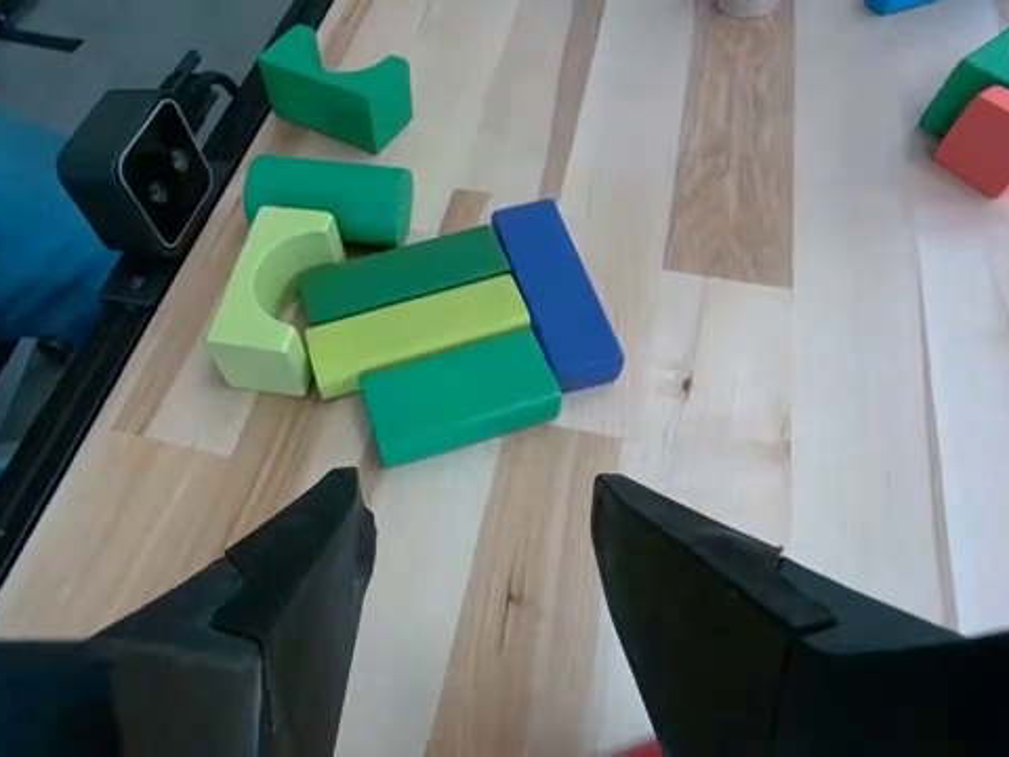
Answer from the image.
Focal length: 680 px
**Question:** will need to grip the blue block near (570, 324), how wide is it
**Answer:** 24 mm

